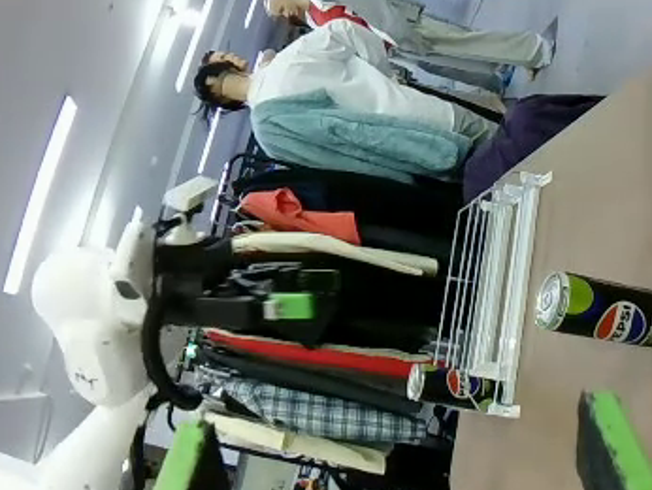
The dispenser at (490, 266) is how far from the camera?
It's roughly 1.15 m from the lens.
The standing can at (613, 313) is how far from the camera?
It's roughly 0.58 m from the lens.
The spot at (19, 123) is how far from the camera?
It's roughly 3.11 m from the lens.
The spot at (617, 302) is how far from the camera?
It's roughly 0.58 m from the lens.
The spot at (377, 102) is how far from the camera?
It's roughly 2.20 m from the lens.
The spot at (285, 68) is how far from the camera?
It's roughly 2.24 m from the lens.
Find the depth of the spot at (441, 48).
3.34 m from the camera.
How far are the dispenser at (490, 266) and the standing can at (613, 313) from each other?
Best guess: 0.57 m.
